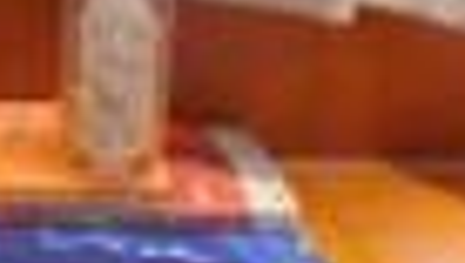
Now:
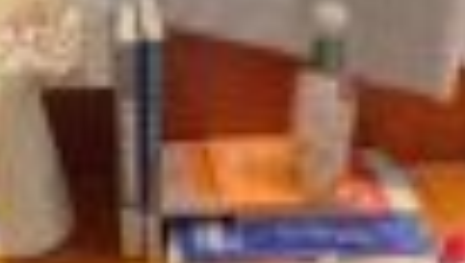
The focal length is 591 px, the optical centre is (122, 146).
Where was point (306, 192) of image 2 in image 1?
[93, 172]
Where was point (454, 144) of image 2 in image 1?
[359, 132]
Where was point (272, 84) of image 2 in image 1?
[69, 20]
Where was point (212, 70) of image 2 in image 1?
out of view
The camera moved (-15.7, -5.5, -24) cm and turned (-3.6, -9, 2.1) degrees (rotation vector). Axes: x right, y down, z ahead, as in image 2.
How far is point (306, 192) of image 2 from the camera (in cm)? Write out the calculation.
Same point in image 1: (93, 172)
Lens distortion: too large to triangulate
Depth by eye ≈ 60.6 cm
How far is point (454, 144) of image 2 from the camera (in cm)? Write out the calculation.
Same point in image 1: (359, 132)
Lens distortion: too large to triangulate
Depth by eye ≈ 73.3 cm
